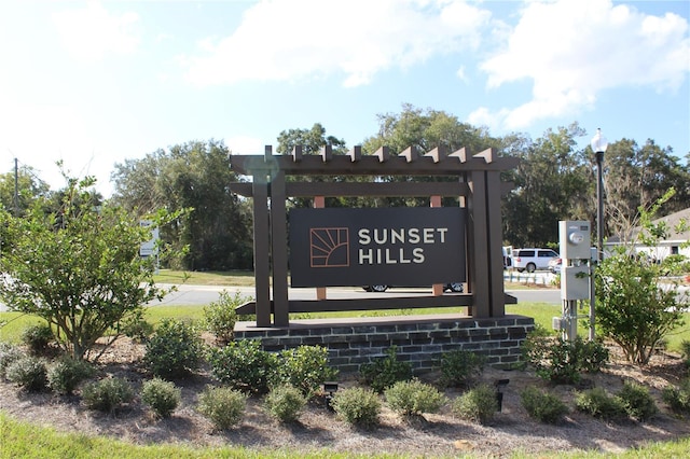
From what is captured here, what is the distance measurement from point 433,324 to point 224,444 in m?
3.33

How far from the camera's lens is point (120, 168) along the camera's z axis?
43.1 metres

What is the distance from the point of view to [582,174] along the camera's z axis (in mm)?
41656

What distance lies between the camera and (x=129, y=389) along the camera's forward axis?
4.97 meters

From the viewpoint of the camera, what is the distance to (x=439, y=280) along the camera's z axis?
713 centimetres

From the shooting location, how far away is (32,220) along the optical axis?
19.2 feet

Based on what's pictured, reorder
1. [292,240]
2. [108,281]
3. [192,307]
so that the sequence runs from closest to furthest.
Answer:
[108,281] < [292,240] < [192,307]

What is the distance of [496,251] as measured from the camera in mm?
7137

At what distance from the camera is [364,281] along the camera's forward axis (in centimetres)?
698

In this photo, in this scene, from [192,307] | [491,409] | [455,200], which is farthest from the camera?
[455,200]

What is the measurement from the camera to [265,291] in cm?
669

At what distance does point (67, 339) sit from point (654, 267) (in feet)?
25.4

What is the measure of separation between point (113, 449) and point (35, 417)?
1.25 m

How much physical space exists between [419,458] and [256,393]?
209 centimetres

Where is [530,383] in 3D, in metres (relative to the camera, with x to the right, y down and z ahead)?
(2.26, 1.87, 6.16)

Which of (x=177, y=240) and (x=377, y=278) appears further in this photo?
(x=177, y=240)

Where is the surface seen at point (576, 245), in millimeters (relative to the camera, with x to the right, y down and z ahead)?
(3293, 223, 7219)

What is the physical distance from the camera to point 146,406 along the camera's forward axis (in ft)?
16.4

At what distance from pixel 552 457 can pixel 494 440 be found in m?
0.53

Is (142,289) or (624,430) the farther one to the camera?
(142,289)

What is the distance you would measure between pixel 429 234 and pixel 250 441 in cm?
387

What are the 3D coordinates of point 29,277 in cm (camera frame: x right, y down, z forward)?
(-353, 54, 568)

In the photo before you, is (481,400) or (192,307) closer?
(481,400)
